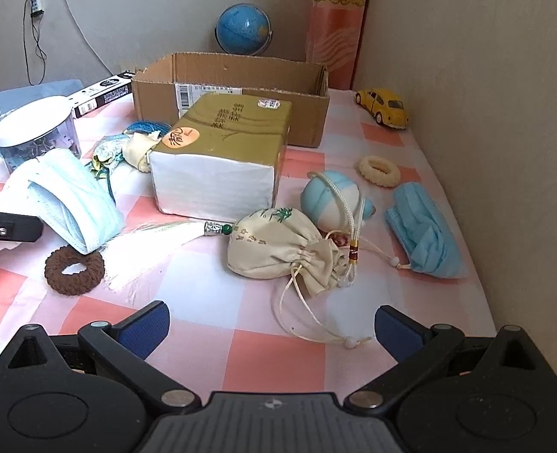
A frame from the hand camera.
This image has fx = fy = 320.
Determine whether the spot at 121,309 is positioned at a distance of less than 8 cm from the camera.
A) Yes B) No
=> B)
How far away from the viewer does the spot at 28,58 sit?
A) 111.9 cm B) 1086.7 cm C) 238.8 cm D) 509.4 cm
=> A)
How far into the scene is the spot at 260,215, counting from the camera?
A) 11.2 cm B) 21.9 cm C) 5.7 cm D) 42.8 cm
=> B)
What's the range from the camera to the spot at 36,125?
A) 38.4 cm B) 24.3 cm
=> B)
Which is the far one, the spot at 335,360 or the spot at 396,102?
A) the spot at 396,102 B) the spot at 335,360
=> A)
So how far away from us is the spot at 174,138 in this picture?
A) 23.1 cm B) 11.1 cm
=> A)
Estimate, in the real 3D scene, the distance from the spot at 335,360 to the spot at 174,138.
A) 36.9 cm B) 10.2 cm C) 19.4 cm D) 70.3 cm
=> C)
